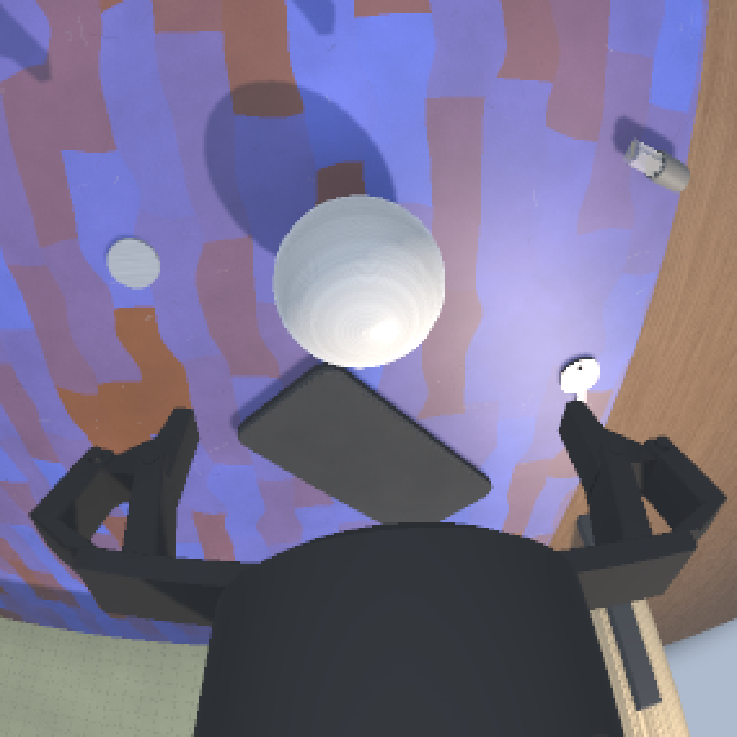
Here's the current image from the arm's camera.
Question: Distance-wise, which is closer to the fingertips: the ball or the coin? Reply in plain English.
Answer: If you compare the ball and the coin, the one nearest the gripper jaws is the ball.

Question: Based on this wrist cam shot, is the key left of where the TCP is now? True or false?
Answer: false

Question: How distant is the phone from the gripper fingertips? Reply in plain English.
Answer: The straight-line distance between the gripper tips and the phone is 15.7 centimetres.

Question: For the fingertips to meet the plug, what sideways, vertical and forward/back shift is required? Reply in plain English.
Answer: Getting the fingertips onto the plug requires moving 12.6 centimetres to the right, 5.8 centimetres up and 9.4 centimetres forward.

